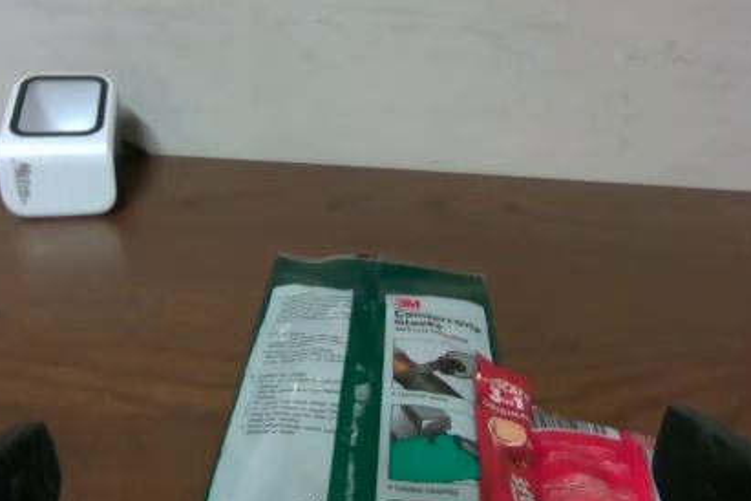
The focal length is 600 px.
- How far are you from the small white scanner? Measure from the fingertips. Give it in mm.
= 444
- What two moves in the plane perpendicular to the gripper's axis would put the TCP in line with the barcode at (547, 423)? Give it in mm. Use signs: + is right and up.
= (95, -121)
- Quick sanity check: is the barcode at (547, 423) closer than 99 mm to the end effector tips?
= no
